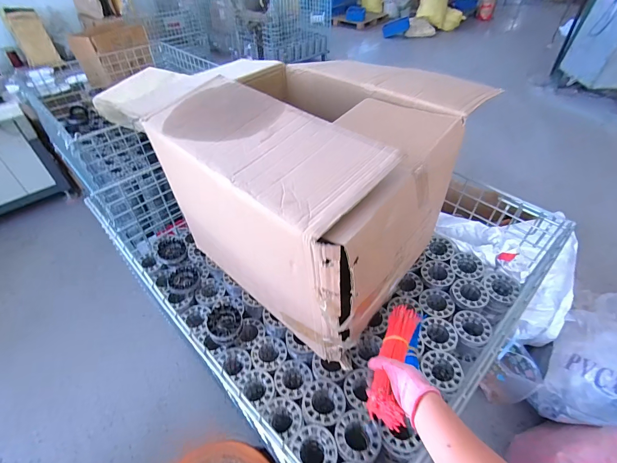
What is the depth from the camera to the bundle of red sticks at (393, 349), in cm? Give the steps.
Edge pixels: (409, 307), (384, 423)
Real span across the line of sight ≈ 21.4 cm
Span in pixels = √((409 - 384)² + (423 - 307)²) = 119 px
Focal length ≈ 320 px
Depth = focal length × real span / span in pixels = 320 × 21.4 / 119 = 57.5 cm
